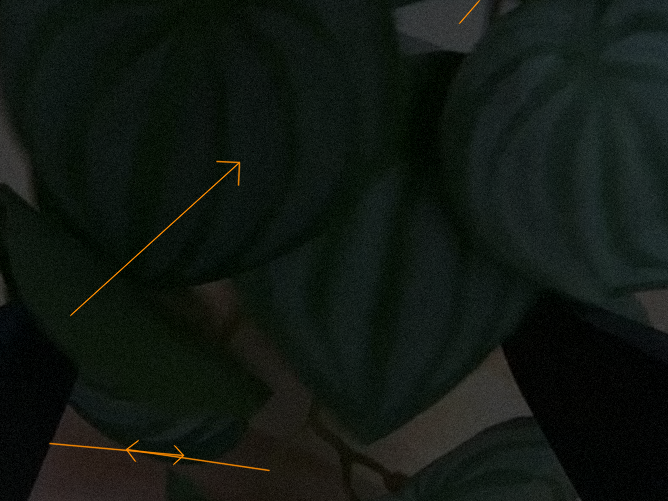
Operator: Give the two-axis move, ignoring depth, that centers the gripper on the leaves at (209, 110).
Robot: Left 2 cm, then up 4 cm.
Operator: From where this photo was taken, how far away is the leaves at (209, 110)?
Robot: 7 cm.
